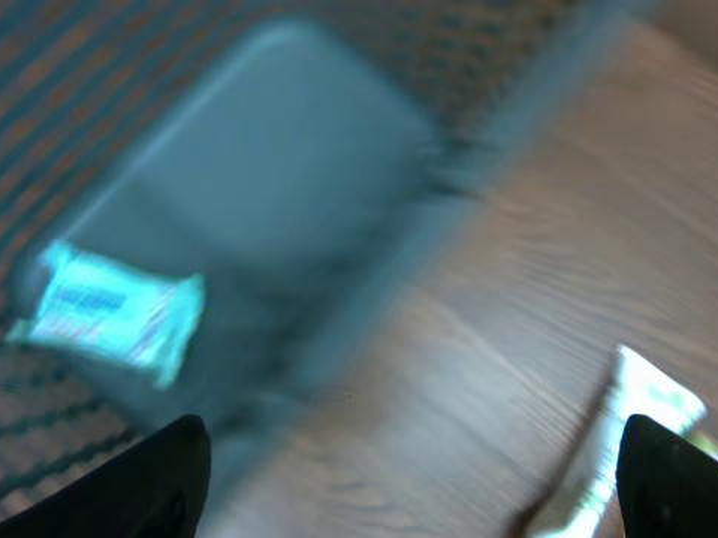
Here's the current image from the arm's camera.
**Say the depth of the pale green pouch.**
0.372m

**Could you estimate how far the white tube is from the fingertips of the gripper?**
0.395m

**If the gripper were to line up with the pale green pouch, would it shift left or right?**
left

